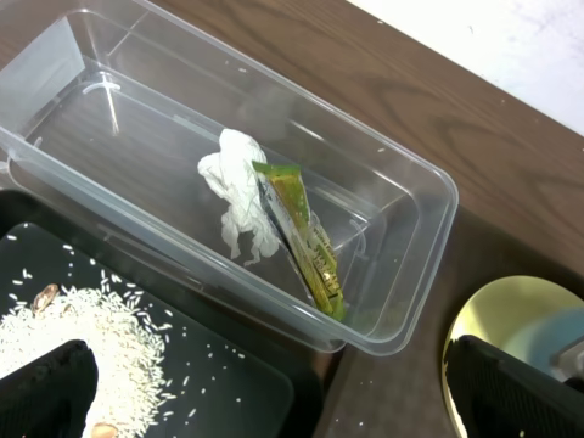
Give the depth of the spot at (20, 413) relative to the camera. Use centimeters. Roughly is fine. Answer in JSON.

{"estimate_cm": 7}

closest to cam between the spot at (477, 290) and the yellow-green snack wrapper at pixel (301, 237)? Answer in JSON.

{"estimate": "yellow-green snack wrapper at pixel (301, 237)"}

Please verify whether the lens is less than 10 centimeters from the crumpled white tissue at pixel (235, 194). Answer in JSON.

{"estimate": false}

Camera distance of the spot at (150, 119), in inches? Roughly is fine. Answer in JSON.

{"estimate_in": 14}

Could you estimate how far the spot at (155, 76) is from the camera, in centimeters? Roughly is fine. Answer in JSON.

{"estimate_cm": 33}

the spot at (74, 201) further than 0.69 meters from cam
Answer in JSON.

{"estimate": false}

